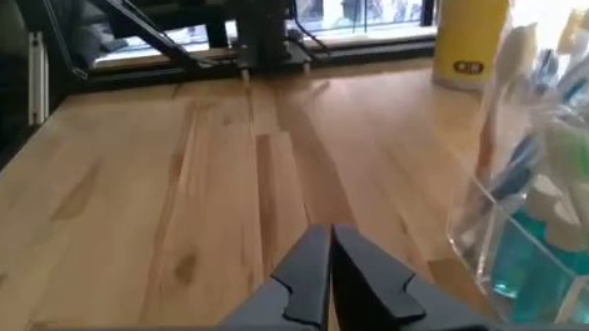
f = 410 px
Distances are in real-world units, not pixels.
How much is the distance from point column 234, row 75 to point column 170, row 20? Answer: 37.0 cm.
How much is the distance from point column 408, row 250 to point column 329, row 269? Answer: 27.6 cm.
How much is the distance from point column 327, row 38 to point column 429, row 165? Answer: 42.1 cm.
Which lies at a shorter distance from the camera: point column 327, row 38 or point column 170, row 20? Answer: Point column 327, row 38.
Estimate depth: point column 445, row 49. Answer: 59.0 cm.
